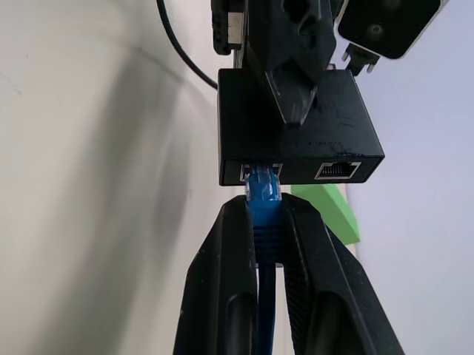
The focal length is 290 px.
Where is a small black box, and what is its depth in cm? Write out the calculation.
Position in the image: (335, 148)
Edge pixels: (219, 127), (372, 125)
Size in the image = sqrt((372 - 219)^2 + (127 - 125)^2) = 153 px
Real size: about 6.0 cm
Depth = focal length * real size / size in the image = 290 * 6.0 / 153 = 11.4 cm
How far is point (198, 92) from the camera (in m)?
0.279
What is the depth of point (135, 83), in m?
0.210
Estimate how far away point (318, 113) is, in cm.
11.4
